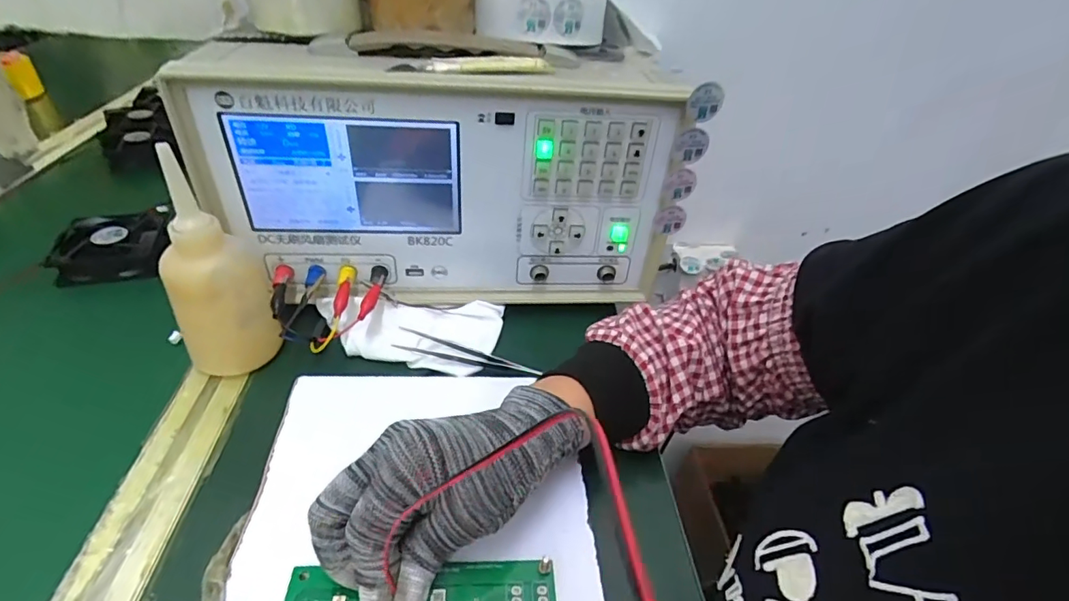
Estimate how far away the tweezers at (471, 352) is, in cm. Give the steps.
Opposite edges: (393, 345), (542, 374)
Physical span parallel to the image plane ~ 11.8 cm
Span in the image = sqrt((542 - 393)**2 + (374 - 345)**2) = 152 px
Focal length ~ 510 px
Distance from the camera = focal length * physical span / span in the image = 510 * 11.8 / 152 = 39.6 cm
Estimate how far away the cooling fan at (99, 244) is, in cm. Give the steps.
Opposite edges: (42, 262), (169, 240)
Physical span parallel to the image plane ~ 12.1 cm
Span in the image = sqrt((169 - 42)**2 + (262 - 240)**2) = 129 px
Distance from the camera = focal length * physical span / span in the image = 510 * 12.1 / 129 = 47.8 cm
